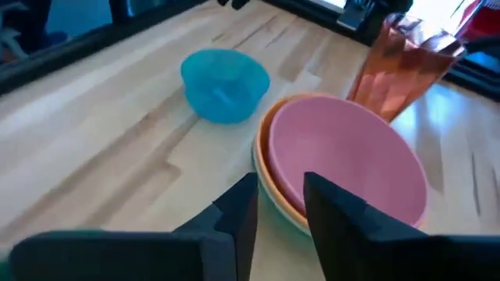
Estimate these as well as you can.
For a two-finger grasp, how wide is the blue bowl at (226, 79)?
approx. 0.121 m
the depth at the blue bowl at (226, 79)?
approx. 0.397 m
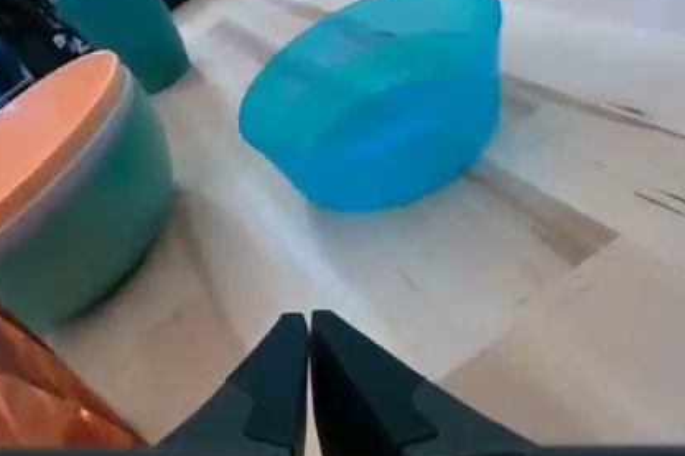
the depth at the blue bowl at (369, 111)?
approx. 0.278 m
